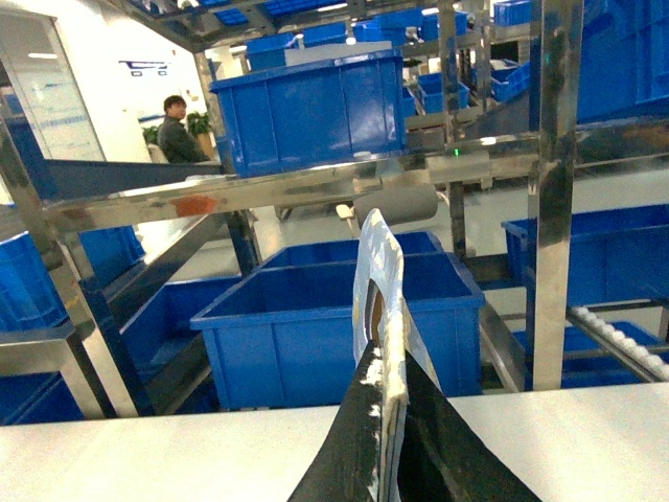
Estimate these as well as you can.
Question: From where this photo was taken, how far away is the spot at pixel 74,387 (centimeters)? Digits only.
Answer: 67.1

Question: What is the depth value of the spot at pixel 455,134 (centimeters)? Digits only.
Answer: 110.4

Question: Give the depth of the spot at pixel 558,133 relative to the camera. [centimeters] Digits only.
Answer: 44.2

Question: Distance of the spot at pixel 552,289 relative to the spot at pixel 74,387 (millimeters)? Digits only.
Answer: 731

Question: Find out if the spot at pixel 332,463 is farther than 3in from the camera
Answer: no

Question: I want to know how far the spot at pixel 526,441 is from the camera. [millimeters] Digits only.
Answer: 516

